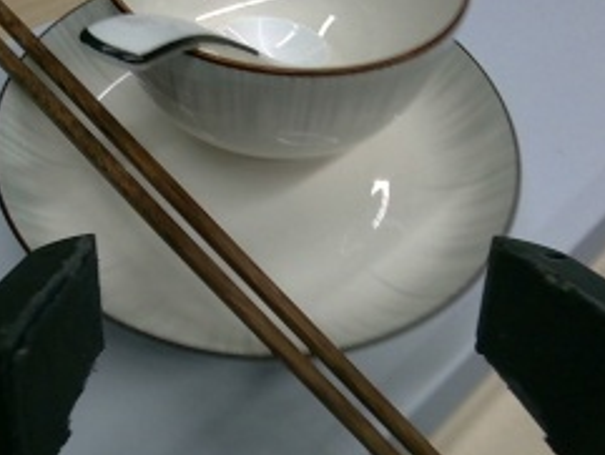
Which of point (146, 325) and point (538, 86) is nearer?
point (146, 325)

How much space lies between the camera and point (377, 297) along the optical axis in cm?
17.9

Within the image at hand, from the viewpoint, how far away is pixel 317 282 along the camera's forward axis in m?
0.183

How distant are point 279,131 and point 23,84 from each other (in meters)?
0.097

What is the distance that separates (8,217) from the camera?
5.98 inches

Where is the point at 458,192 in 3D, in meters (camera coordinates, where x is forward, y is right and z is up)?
(0.204, 0.055, 0.013)

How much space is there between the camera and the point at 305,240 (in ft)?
0.633

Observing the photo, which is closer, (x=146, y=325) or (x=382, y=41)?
(x=146, y=325)

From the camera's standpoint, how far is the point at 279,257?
0.616 ft

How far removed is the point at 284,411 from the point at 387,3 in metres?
0.146

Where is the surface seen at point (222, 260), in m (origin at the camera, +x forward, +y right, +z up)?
(0.182, -0.027, -0.011)

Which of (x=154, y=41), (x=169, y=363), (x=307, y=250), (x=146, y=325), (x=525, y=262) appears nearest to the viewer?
(x=525, y=262)

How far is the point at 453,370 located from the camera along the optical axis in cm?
17.9

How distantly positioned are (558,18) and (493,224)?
0.581 ft

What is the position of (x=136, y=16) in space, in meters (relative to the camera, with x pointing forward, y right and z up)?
(0.127, -0.040, 0.051)

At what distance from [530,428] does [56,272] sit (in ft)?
0.495

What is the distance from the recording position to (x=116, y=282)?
0.169m

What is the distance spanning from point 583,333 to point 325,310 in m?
0.105

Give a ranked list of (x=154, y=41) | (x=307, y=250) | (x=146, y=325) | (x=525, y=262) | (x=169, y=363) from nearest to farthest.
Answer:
1. (x=525, y=262)
2. (x=154, y=41)
3. (x=146, y=325)
4. (x=169, y=363)
5. (x=307, y=250)

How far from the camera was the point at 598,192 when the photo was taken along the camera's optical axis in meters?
0.233

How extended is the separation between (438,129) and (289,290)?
92 mm

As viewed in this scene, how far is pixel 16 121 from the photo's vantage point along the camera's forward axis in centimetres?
17.9

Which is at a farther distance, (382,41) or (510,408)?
(382,41)
